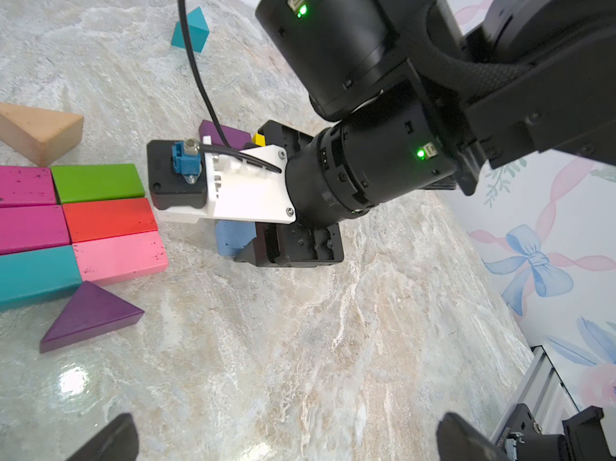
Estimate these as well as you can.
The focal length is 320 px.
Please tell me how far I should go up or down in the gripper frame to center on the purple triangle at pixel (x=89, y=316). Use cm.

Go 3.5 centimetres down.

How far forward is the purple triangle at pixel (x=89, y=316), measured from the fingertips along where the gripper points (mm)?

Close to 92 millimetres.

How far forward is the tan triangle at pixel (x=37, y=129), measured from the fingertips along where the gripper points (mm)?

Close to 171 millimetres.

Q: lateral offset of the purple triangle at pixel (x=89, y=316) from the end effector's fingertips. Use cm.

Estimate: 12.3 centimetres to the left.

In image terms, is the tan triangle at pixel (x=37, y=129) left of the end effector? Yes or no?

Yes

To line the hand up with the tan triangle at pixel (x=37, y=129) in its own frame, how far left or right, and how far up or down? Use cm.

Shift 17.7 centimetres to the left and 5.7 centimetres up.

